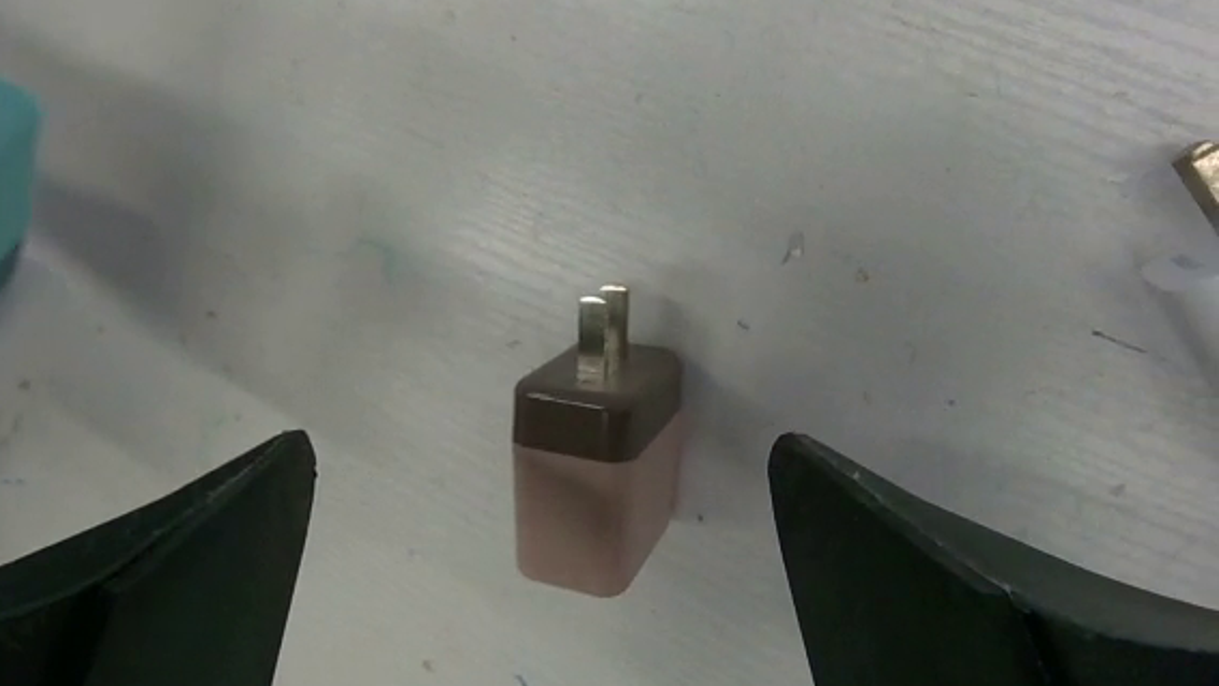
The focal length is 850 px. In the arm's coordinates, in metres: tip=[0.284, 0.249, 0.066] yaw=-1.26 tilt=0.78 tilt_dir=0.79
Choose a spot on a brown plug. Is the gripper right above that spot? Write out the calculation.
Brown plug: at (596, 424)
Where the gripper would land: (577, 429)
Gap right in the image ≈ 0.003 m
Gap up in the image ≈ 0.001 m
Image right, in the arm's axes = (cos(yaw), sin(yaw)) = (cos(-1.26), sin(-1.26)) = (0.306, -0.952)
Image up, in the arm's axes = (-sin(yaw), cos(yaw)) = (0.952, 0.306)
Move = gap right × image right + gap up × image up = 0.003 × (0.306, -0.952) + 0.001 × (0.952, 0.306) = (0.002, -0.003) m
New position = tip + move = (0.284, 0.249) + (0.002, -0.003) = (0.286, 0.246) m
Length of the move = √(0.002² + (-0.003)²) = 0.004 m
Lined up (within 0.02 m)? 0.004 < 0.02, so yes
